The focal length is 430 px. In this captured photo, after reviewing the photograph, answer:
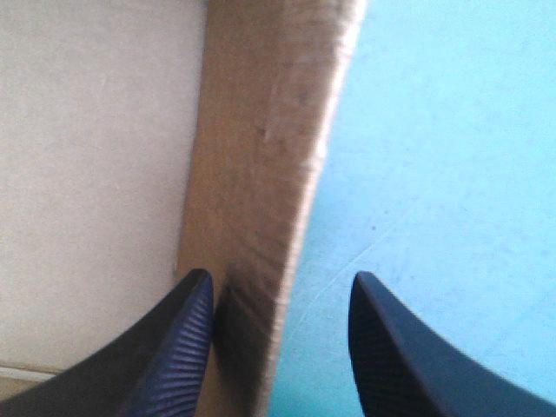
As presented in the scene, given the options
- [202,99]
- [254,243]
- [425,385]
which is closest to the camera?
[425,385]

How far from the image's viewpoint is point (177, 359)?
3.36 inches

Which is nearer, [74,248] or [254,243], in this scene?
[254,243]

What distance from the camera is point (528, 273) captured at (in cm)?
21.1

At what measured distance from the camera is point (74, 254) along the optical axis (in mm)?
187

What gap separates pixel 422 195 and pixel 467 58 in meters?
0.064

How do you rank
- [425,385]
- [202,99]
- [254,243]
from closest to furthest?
[425,385] → [254,243] → [202,99]

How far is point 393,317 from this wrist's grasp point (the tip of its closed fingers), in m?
0.038

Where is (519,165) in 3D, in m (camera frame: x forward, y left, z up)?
(0.203, -0.114, 0.011)

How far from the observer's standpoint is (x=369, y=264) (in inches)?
7.97

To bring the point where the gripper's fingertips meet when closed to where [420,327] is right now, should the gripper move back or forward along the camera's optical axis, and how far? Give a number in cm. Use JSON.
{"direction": "back", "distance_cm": 3.3}

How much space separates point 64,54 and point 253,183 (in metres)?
0.113

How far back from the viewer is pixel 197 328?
101mm

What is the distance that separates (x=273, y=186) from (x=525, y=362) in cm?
19.0

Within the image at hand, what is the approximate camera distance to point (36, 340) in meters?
0.190

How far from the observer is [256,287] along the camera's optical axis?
109mm

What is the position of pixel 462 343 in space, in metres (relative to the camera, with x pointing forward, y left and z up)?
(0.212, -0.091, -0.076)

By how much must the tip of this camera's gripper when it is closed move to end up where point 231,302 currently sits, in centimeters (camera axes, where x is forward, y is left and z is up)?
(0.2, 1.4, -0.1)

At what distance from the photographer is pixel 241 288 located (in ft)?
0.385

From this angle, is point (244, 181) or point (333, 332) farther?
point (333, 332)

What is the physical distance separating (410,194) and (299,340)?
3.41 inches

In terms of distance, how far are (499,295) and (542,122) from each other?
0.278 feet

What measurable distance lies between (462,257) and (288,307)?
3.40 inches

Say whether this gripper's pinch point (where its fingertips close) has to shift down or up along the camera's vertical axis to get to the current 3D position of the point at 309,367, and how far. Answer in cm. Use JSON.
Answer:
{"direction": "down", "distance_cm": 5.4}

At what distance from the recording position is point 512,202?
20.5 centimetres

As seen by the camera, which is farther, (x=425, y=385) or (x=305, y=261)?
(x=305, y=261)

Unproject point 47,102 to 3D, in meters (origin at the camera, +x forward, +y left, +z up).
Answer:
(0.178, 0.094, 0.035)
